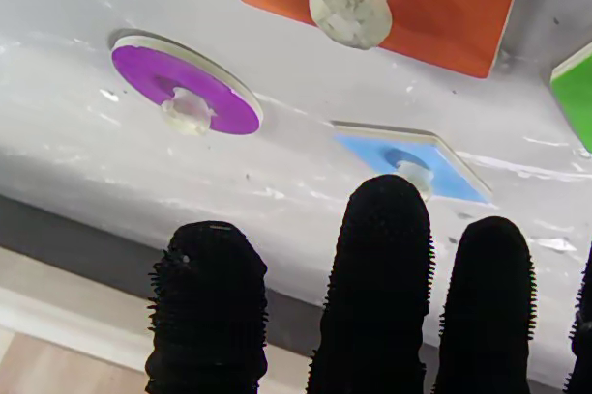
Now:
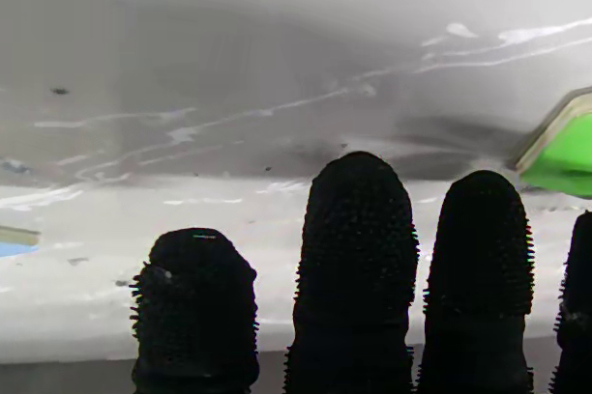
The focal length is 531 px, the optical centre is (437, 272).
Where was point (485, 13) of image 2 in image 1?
out of view
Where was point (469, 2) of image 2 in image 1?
out of view
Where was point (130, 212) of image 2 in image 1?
[577, 201]
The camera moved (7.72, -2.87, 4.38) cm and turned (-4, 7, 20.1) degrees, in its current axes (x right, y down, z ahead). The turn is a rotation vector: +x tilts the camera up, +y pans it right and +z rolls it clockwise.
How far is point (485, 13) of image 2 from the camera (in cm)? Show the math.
Match in image 1: out of view, so can't triangulate
Depth ≈ 6.0 cm
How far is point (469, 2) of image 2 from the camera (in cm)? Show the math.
Match in image 1: out of view, so can't triangulate
Depth ≈ 5.8 cm
